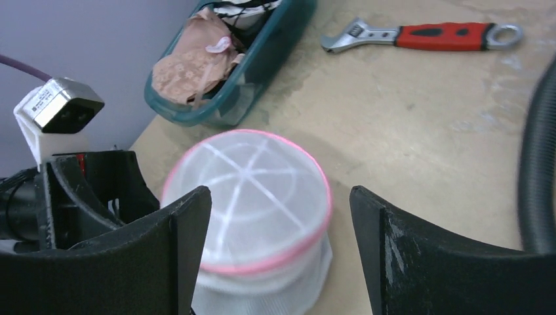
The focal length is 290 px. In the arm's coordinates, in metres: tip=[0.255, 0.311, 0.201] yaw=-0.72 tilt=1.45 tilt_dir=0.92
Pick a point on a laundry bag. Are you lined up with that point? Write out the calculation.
Laundry bag: pixel (267, 252)
Where the gripper would land, going straight down: (375, 258)
Error right in the picture ≈ -0.048 m
Error up in the picture ≈ -0.013 m (measured parallel to the ground, though from here the point appears above the landing spot)
Picture right, in the arm's axes = (cos(yaw), sin(yaw)) = (cos(-0.72), sin(-0.72)) = (0.752, -0.659)
Picture up, in the arm's axes = (-sin(yaw), cos(yaw)) = (0.659, 0.752)
Move = error right × picture right + error up × picture up = -0.048 × (0.752, -0.659) + (-0.013) × (0.659, 0.752) = (-0.045, 0.022) m
Target = tip + move = (0.255, 0.311) + (-0.045, 0.022) = (0.210, 0.333) m
Distance to move = √((-0.045)² + 0.022²) = 0.050 m
Lined up (within 0.02 m)? 0.050 ≥ 0.02, so no
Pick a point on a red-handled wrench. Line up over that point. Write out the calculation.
Red-handled wrench: pixel (444, 36)
Where the gripper would land, going straight down: (375, 258)
Error right in the picture ≈ 0.130 m
Error up in the picture ≈ 0.238 m
Picture right, in the arm's axes = (cos(yaw), sin(yaw)) = (cos(-0.72), sin(-0.72)) = (0.752, -0.659)
Picture up, in the arm's axes = (-sin(yaw), cos(yaw)) = (0.659, 0.752)
Move = error right × picture right + error up × picture up = 0.130 × (0.752, -0.659) + 0.238 × (0.659, 0.752) = (0.255, 0.093) m
Target = tip + move = (0.255, 0.311) + (0.255, 0.093) = (0.510, 0.404) m
Distance to move = √(0.255² + 0.093²) = 0.271 m
Lined up before moving (within 0.02 m)? 0.271 ≥ 0.02, so no
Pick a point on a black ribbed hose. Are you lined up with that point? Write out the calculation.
Black ribbed hose: pixel (536, 180)
Where the gripper would land, going straight down: (375, 258)
Error right in the picture ≈ 0.147 m
Error up in the picture ≈ 0.042 m
Picture right, in the arm's axes = (cos(yaw), sin(yaw)) = (cos(-0.72), sin(-0.72)) = (0.752, -0.659)
Picture up, in the arm's axes = (-sin(yaw), cos(yaw)) = (0.659, 0.752)
Move = error right × picture right + error up × picture up = 0.147 × (0.752, -0.659) + 0.042 × (0.659, 0.752) = (0.138, -0.065) m
Target = tip + move = (0.255, 0.311) + (0.138, -0.065) = (0.393, 0.246) m
Distance to move = √(0.138² + (-0.065)²) = 0.153 m
Lined up (within 0.02 m)? 0.153 ≥ 0.02, so no
